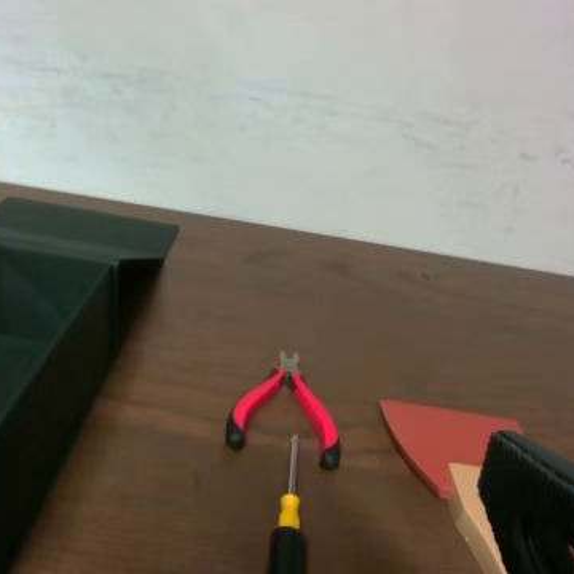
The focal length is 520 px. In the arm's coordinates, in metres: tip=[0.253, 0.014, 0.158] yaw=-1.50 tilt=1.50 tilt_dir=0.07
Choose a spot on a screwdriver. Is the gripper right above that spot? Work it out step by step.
Screwdriver: at (294, 542)
Where the gripper would land: below the picture
Offset right in the picture ≈ 0.047 m
Offset up in the picture ≈ 0.093 m
Picture right, in the arm's axes = (cos(yaw), sin(yaw)) = (cos(-1.50), sin(-1.50)) = (0.071, -0.997)
Picture up, in the arm's axes = (-sin(yaw), cos(yaw)) = (0.997, 0.071)
Move = offset right · picture right + offset up · picture up = 0.047 · (0.071, -0.997) + 0.093 · (0.997, 0.071) = (0.096, -0.040) m
Goal = tip + move = (0.253, 0.014) + (0.096, -0.040) = (0.349, -0.026) m
Distance to move = √(0.096² + (-0.040)²) = 0.104 m
Lined up (within 0.02 m)? 0.104 ≥ 0.02, so no
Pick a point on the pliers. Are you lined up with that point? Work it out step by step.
Pliers: at (287, 373)
Where the gripper would land: below the picture
Offset right in the picture ≈ 0.056 m
Offset up in the picture ≈ 0.233 m
Picture right, in the arm's axes = (cos(yaw), sin(yaw)) = (cos(-1.50), sin(-1.50)) = (0.071, -0.997)
Picture up, in the arm's axes = (-sin(yaw), cos(yaw)) = (0.997, 0.071)
Move = offset right · picture right + offset up · picture up = 0.056 · (0.071, -0.997) + 0.233 · (0.997, 0.071) = (0.236, -0.039) m
Goal = tip + move = (0.253, 0.014) + (0.236, -0.039) = (0.489, -0.025) m
Distance to move = √(0.236² + (-0.039)²) = 0.239 m
Lined up (within 0.02 m)? 0.239 ≥ 0.02, so no
